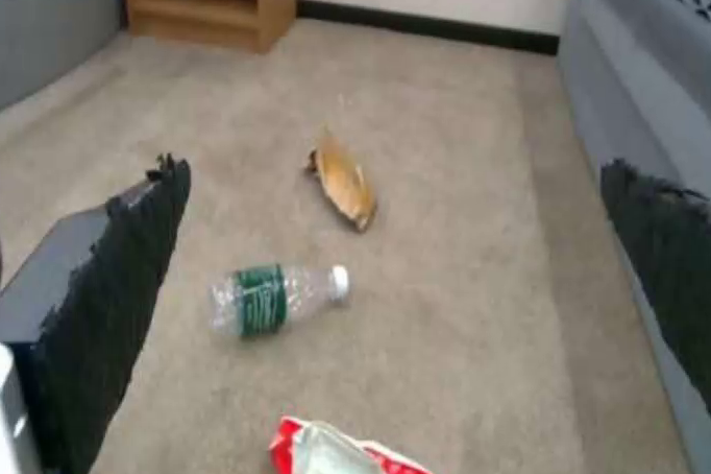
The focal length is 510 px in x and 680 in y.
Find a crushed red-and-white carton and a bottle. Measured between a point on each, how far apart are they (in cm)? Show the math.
Crushed red-and-white carton: at (329, 469), depth ≈ 46.3 cm
Bottle: at (256, 300), depth ≈ 61.2 cm
Offset in the image plane ≈ 13.2 cm
Depth offset = 61.2 − 46.3 = 14.9 cm
Total distance = √(offset in the image plane² + depth offset²) = √(13.2² + 14.9²) = 19.9 cm
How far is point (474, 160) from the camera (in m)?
1.033
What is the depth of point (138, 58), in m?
1.301
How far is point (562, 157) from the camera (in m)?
1.065
